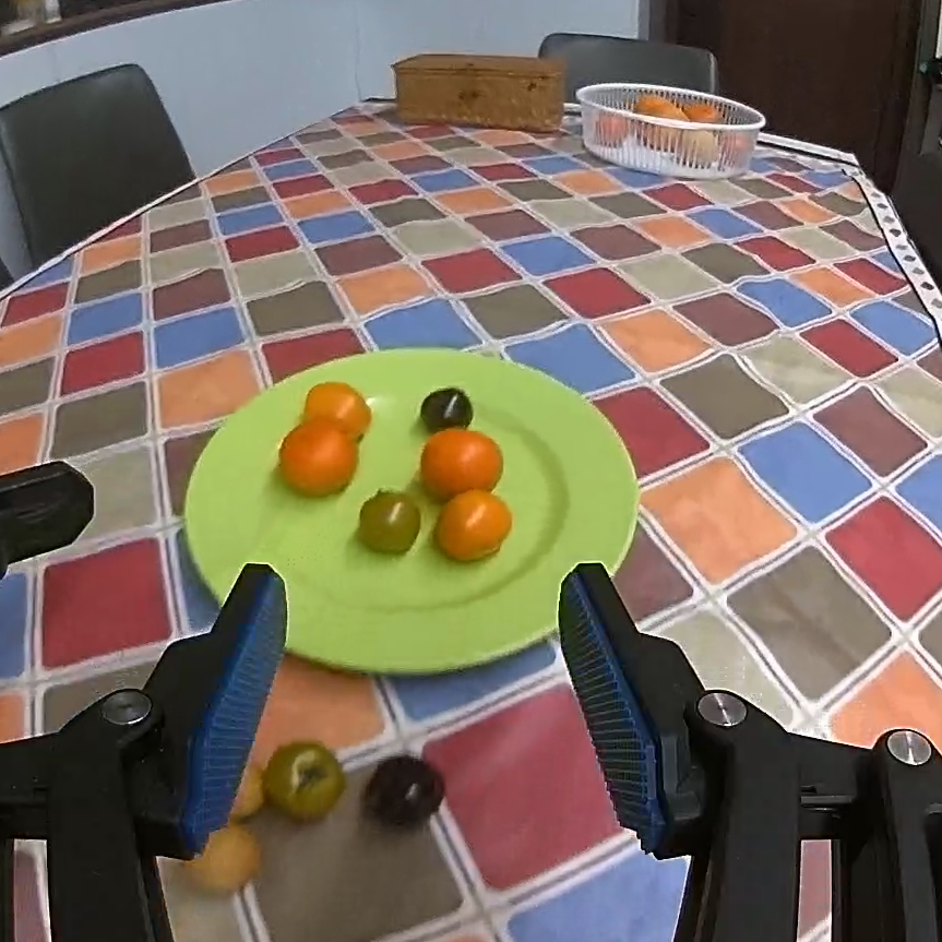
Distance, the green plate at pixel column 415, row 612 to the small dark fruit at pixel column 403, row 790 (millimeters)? 85 mm
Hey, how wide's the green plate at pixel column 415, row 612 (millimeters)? 212 mm
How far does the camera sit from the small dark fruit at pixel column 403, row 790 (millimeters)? 195 mm
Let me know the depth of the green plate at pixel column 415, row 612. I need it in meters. 0.269 m
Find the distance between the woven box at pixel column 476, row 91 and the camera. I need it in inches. 36.2 in
